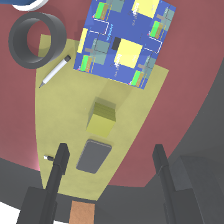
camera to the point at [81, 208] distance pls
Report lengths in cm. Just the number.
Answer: 192.5
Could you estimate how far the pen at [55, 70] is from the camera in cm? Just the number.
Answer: 24.5
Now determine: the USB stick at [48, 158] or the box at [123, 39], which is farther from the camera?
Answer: USB stick
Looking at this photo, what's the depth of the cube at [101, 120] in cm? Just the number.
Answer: 26.4
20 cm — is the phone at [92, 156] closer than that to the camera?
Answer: no
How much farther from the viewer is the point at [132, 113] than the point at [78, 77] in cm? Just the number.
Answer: 4.6
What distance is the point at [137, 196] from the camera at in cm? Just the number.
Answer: 188.6
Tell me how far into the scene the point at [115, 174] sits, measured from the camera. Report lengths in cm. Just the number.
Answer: 44.1
